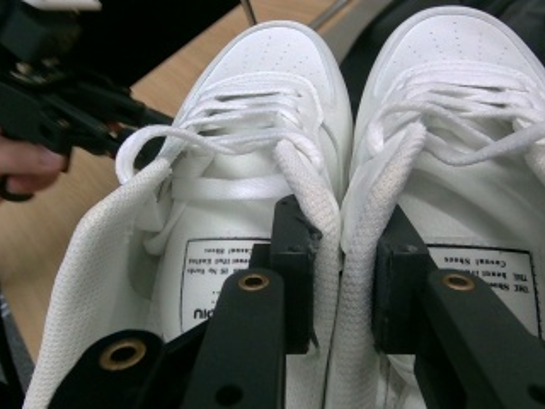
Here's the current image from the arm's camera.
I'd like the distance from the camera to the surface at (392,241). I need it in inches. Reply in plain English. From the viewpoint of this photo, the surface at (392,241) is 3.2 inches away.
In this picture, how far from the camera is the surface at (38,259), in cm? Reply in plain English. The z-distance from the camera to the surface at (38,259) is 40.4 centimetres.
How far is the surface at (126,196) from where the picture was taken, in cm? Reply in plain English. Along the camera's viewing axis, the surface at (126,196) is 10.5 centimetres out.
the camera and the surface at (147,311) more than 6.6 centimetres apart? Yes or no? Yes
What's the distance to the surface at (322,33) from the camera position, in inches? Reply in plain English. Looking through the camera, the surface at (322,33) is about 18.6 inches away.
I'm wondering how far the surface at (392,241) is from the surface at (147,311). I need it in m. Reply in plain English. The surface at (147,311) and the surface at (392,241) are 0.100 metres apart.
